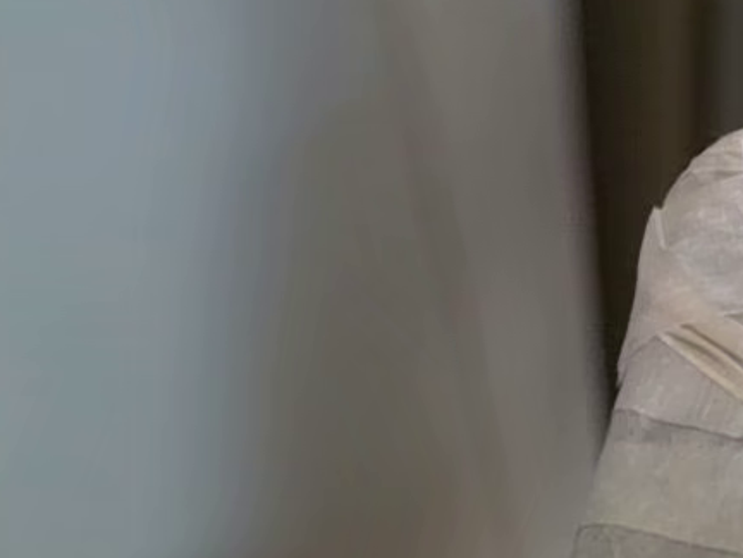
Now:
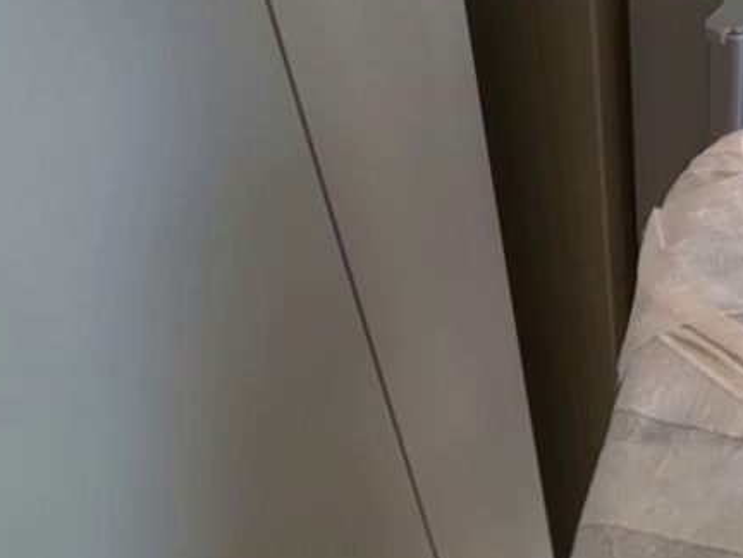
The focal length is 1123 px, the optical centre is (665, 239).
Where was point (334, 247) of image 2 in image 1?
[428, 180]
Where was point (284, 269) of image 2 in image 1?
[383, 197]
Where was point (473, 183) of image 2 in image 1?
[557, 131]
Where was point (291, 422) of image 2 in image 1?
[378, 347]
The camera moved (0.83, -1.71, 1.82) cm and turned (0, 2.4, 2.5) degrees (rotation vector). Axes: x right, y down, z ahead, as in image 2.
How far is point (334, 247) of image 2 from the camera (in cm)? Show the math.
In image 1: (428, 180)
Lens distortion: small
Without the rotation = (428, 180) rotated by (0, -2.4, -2.5) degrees = (376, 191)
Shift in y = 191 − 247 = -56 px
Pixels from centre = 191 − 239 = -48 px
Depth = (focal length × move down − pixels from centre × move ahead) ÷ shift = (1123 × (-1.71) − (-48) × 1.82) ÷ (-56) = (-1920.33 − (-87.36)) ÷ (-56) = -1832.97 ÷ (-56) = 32.7 cm
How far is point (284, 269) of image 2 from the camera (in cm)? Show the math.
In image 1: (383, 197)
Lens distortion: small
Without the rotation = (383, 197) rotated by (0, -2.4, -2.5) degrees = (331, 210)
Shift in y = 210 − 269 = -59 px
Pixels from centre = 210 − 239 = -29 px
Depth = (focal length × move down − pixels from centre × move ahead) ÷ shift = (1123 × (-1.71) − (-29) × 1.82) ÷ (-59) = (-1920.33 − (-52.78)) ÷ (-59) = -1867.55 ÷ (-59) = 31.7 cm
